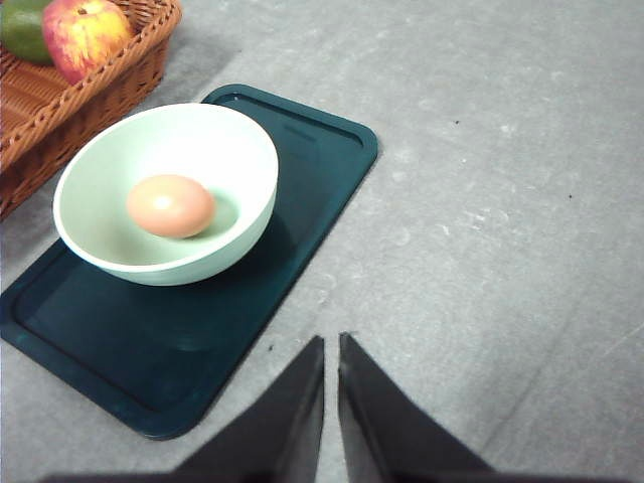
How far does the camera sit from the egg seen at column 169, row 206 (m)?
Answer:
0.281m
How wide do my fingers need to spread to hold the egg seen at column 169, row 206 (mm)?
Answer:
54mm
